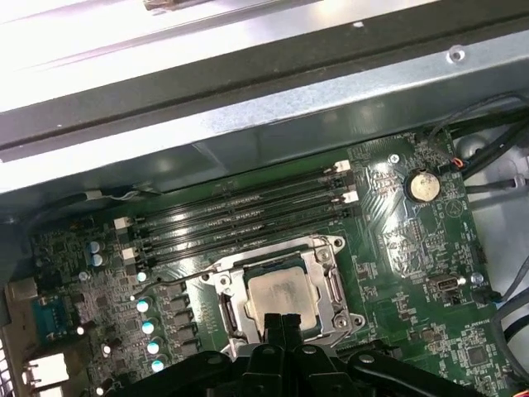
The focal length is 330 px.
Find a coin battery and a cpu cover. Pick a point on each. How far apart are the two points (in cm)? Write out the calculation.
Coin battery: at (423, 184), depth ~ 22.1 cm
Cpu cover: at (326, 255), depth ~ 21.9 cm
Difference across the image ~ 8.2 cm
Depth difference = 22.1 - 21.9 = 0.2 cm
Distance = sqrt(difference across the image**2 + depth difference**2) = sqrt(8.2**2 + 0.2**2) = 8.2 cm
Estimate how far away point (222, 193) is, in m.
0.225
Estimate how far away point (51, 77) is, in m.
0.250
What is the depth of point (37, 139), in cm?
7.8
